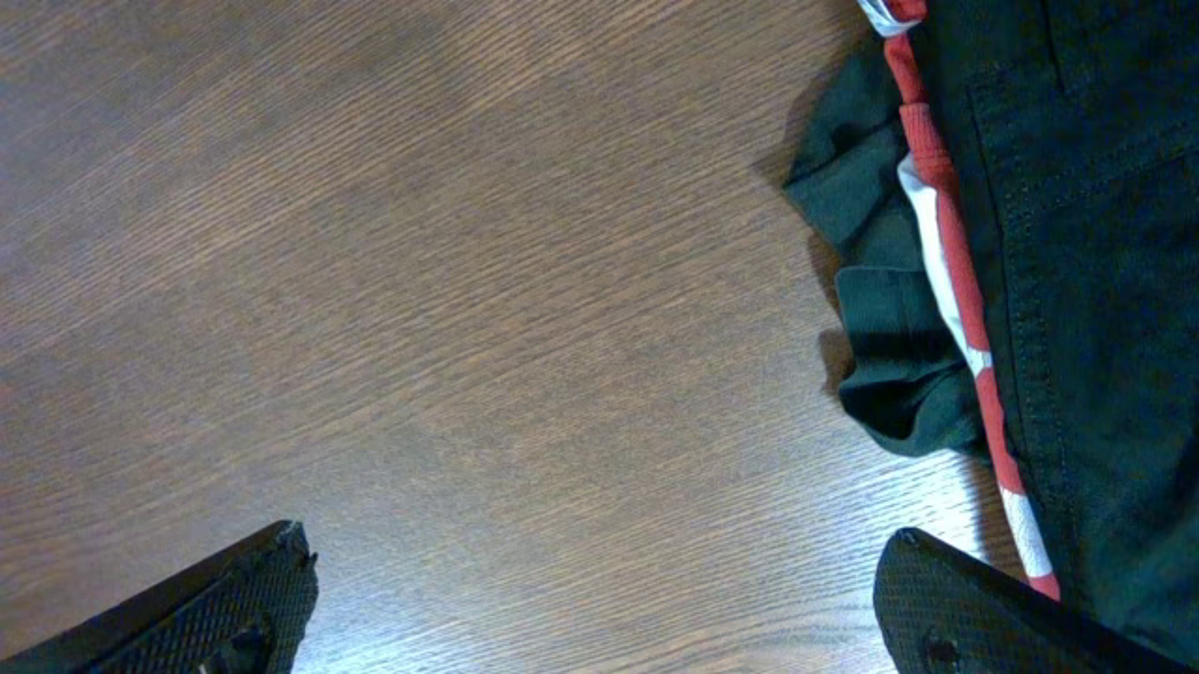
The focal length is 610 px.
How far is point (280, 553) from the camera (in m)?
0.09
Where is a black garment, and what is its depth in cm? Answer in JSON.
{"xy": [905, 392], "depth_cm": 24.0}
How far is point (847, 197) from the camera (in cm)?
23.4
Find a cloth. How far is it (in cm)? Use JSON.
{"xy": [926, 169], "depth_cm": 21.9}
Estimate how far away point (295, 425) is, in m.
0.29
